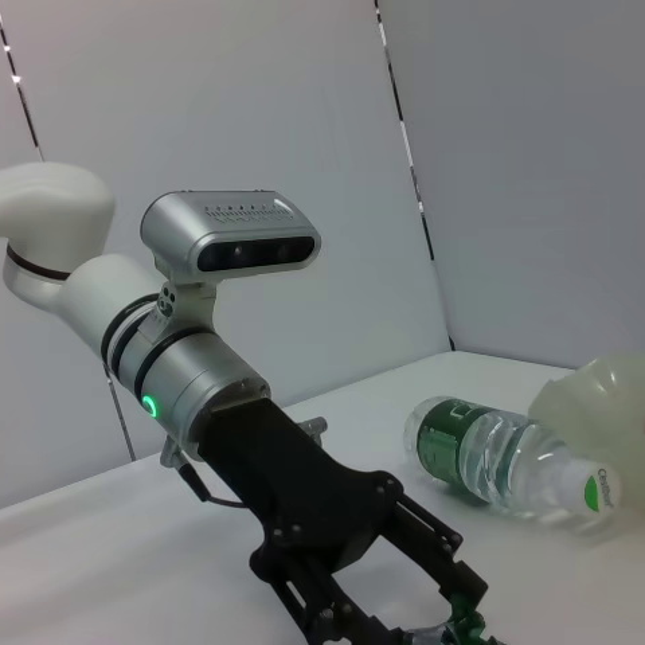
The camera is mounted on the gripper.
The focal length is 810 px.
Is the gripper opening of 9 cm wide enough to fit around the bottle? (yes/no)
Answer: yes
Toward which side of the frame must the bottle be moved to get to the translucent pale green fruit plate located at x=597, y=409? Say left or right.
Answer: right
